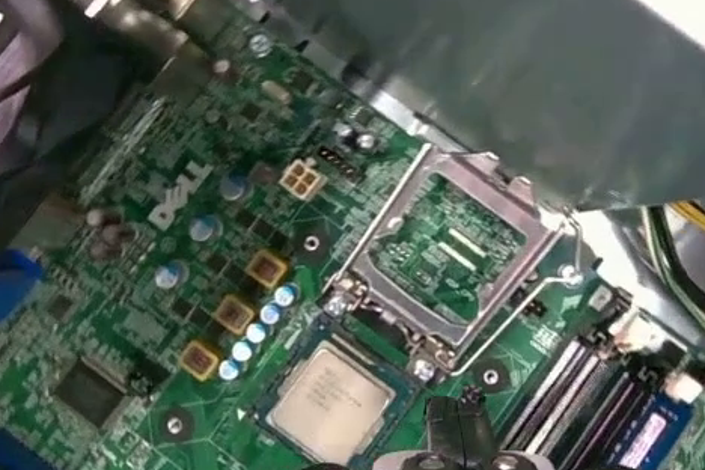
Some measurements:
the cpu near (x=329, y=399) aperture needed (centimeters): 3
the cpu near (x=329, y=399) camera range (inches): 8
